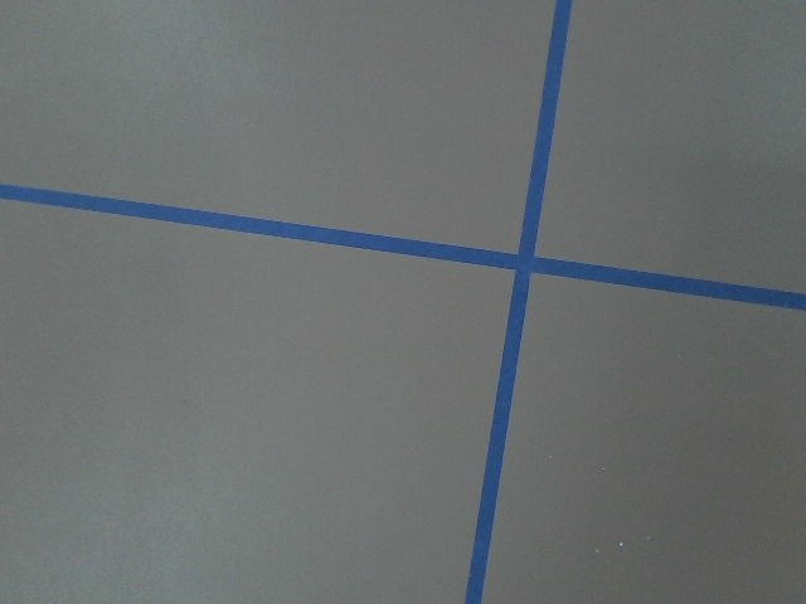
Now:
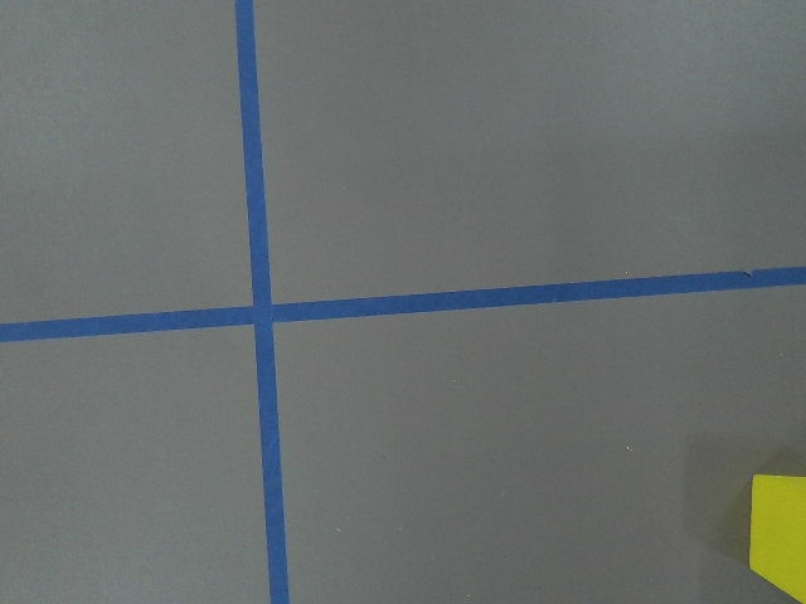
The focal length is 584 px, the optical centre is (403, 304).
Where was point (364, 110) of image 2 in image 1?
[652, 103]
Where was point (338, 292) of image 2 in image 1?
[593, 258]
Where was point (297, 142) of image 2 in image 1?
[587, 121]
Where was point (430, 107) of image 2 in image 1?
[712, 112]
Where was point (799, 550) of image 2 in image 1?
out of view
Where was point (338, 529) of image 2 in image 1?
[549, 455]
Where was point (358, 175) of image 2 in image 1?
[634, 160]
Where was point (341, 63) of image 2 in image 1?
[641, 58]
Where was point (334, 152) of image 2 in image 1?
[617, 136]
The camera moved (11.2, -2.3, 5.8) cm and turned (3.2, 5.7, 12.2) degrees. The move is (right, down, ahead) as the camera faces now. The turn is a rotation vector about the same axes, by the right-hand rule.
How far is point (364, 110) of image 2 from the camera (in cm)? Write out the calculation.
In image 1: (652, 103)
Lens distortion: small
Corrected for the turn = (652, 103) rotated by (-3.2, -5.7, -12.2) degrees = (541, 105)
Parallax in x = 541 - 364 = 177 px
Pixels from centre = 541 - 403 = 138 px
Depth = (focal length × move right - pixels from centre × move ahead) / parallax = (584 × 11.2 - 138 × 5.8) / 177 = (6540.8 - 800.4) / 177 = 5740.4 / 177 = 32.4 cm
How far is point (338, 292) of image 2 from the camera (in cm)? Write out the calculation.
In image 1: (593, 258)
Lens distortion: small
Corrected for the turn = (593, 258) rotated by (-3.2, -5.7, -12.2) degrees = (520, 259)
Parallax in x = 520 - 338 = 182 px
Pixels from centre = 520 - 403 = 117 px
Depth = (focal length × move right - pixels from centre × move ahead) / parallax = (584 × 11.2 - 117 × 5.8) / 182 = (6540.8 - 678.6) / 182 = 5862.2 / 182 = 32.2 cm
